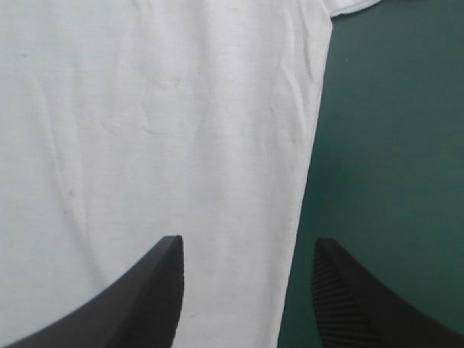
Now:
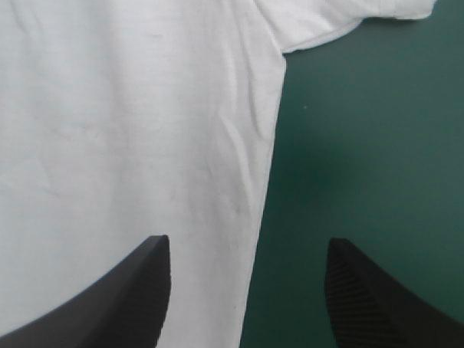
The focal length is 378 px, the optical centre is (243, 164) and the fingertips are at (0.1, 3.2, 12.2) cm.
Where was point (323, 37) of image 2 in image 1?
[360, 4]
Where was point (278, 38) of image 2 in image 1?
[327, 4]
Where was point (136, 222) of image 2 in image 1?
[213, 152]
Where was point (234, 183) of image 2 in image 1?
[291, 118]
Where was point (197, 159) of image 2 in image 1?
[262, 101]
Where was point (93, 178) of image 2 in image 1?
[182, 119]
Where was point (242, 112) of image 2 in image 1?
[299, 62]
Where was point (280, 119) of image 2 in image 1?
[327, 68]
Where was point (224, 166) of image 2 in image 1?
[283, 105]
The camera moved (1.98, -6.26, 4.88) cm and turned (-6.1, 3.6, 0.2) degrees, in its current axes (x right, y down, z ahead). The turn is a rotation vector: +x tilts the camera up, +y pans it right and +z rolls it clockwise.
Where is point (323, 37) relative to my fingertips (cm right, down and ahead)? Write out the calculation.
In image 1: (360, 4)
Lens distortion: small
Without the rotation = (360, 4) rotated by (6.1, -3.6, -0.2) degrees = (339, -43)
Disparity in y = -43 - 37 = -80 px
Pixels from centre = -43 - 164 = -207 px
Depth = (focal length * move down - pixels from centre * move ahead) / disparity = (378 * (-6.26) - (-207) * 4.88) / (-80) = (-2366.28 - (-1010.16)) / (-80) = -1356.12 / (-80) = 17.0 cm
Right of the camera = (x - centre x) * depth / focal length = (323 - 243) * 17.0 / 378 = 3.6 cm
Down from the camera = (y - centre y) * depth / focal length = (37 - 164) * 17.0 / 378 = -5.7 cm
Offset = (right, down, depth) - fingertips = (3.6, -5.7, 17.0) - (0.1, 3.2, 12.2) = (3.5, -8.9, 4.8) cm
If I closed now, would that point be between the fingertips? no
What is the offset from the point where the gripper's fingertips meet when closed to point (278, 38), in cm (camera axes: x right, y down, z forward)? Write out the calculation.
In image 1: (327, 4)
Lens distortion: small
Without the rotation = (327, 4) rotated by (6.1, -3.6, -0.2) degrees = (305, -44)
Disparity in y = -44 - 38 = -82 px
Pixels from centre = -44 - 164 = -208 px
Depth = (focal length * move down - pixels from centre * move ahead) / disparity = (378 * (-6.26) - (-208) * 4.88) / (-82) = (-2366.28 - (-1015.04)) / (-82) = -1351.24 / (-82) = 16.5 cm
Right of the camera = (x - centre x) * depth / focal length = (278 - 243) * 16.5 / 378 = 1.5 cm
Down from the camera = (y - centre y) * depth / focal length = (38 - 164) * 16.5 / 378 = -5.5 cm
Offset = (right, down, depth) - fingertips = (1.5, -5.5, 16.5) - (0.1, 3.2, 12.2) = (1.4, -8.7, 4.3) cm
If I closed now, would that point be between the fingertips? no
